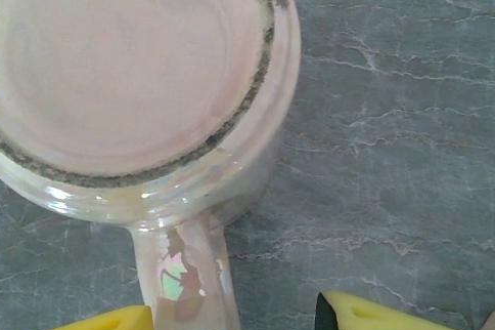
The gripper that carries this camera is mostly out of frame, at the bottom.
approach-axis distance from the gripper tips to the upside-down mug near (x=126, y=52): 2.4 centimeters
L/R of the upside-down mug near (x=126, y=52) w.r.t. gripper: Left
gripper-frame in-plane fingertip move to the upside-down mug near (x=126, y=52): 2.5 centimeters to the left and 5.5 centimeters up
